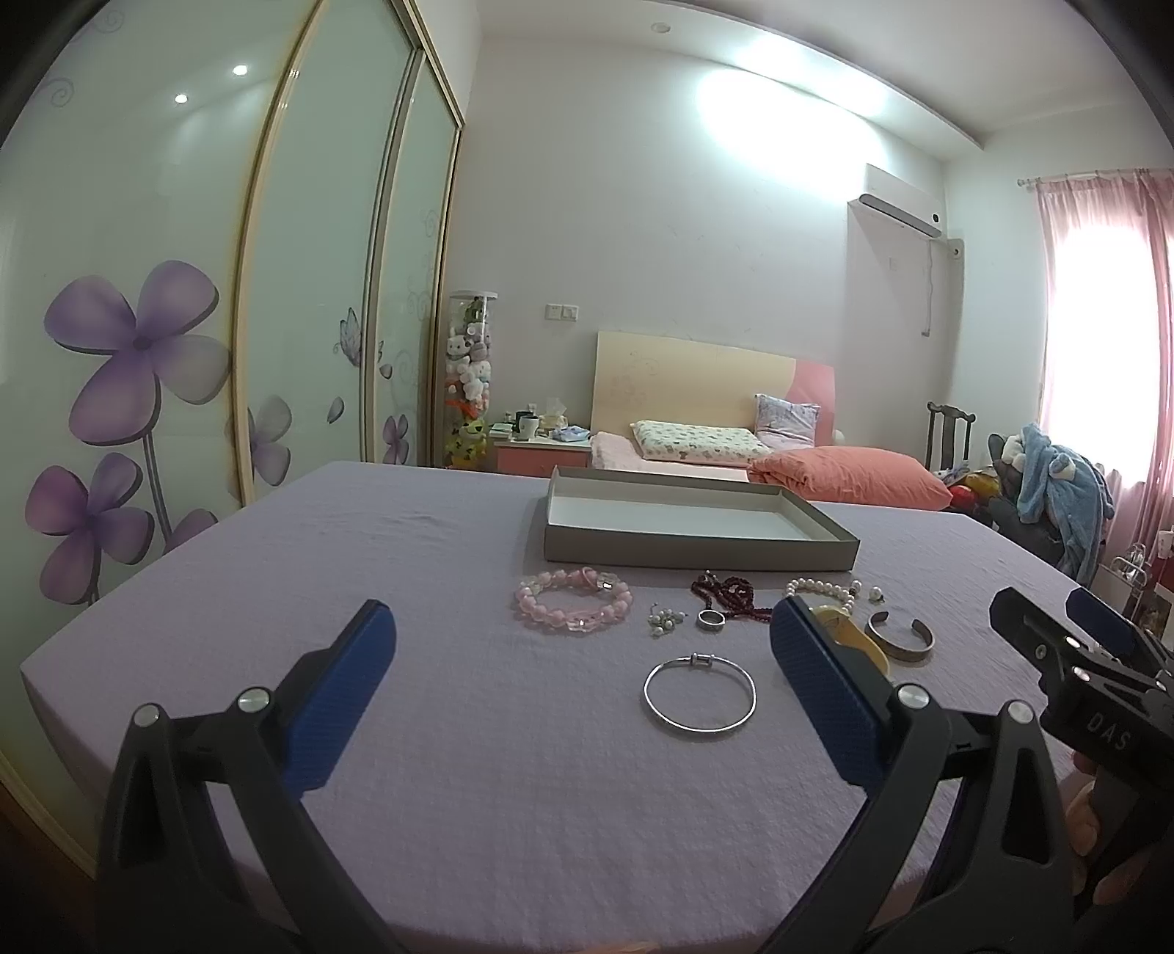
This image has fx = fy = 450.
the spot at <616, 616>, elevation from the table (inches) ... 0
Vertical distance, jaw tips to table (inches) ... 5
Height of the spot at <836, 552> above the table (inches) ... 1
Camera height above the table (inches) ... 8
